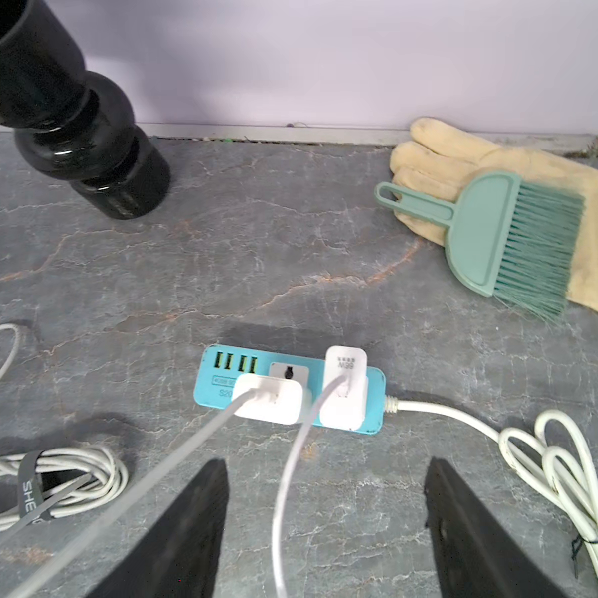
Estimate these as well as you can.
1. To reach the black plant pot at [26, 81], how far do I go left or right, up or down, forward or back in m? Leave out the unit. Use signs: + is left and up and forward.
0.208, 0.107, 0.207
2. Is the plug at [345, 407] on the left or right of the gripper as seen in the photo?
right
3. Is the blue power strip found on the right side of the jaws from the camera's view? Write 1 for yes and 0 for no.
0
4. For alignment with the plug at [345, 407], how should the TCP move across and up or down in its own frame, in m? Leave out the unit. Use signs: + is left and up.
-0.015, -0.072
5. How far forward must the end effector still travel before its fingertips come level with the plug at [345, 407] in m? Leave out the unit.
0.103
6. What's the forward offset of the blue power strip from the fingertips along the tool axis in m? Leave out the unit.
0.170
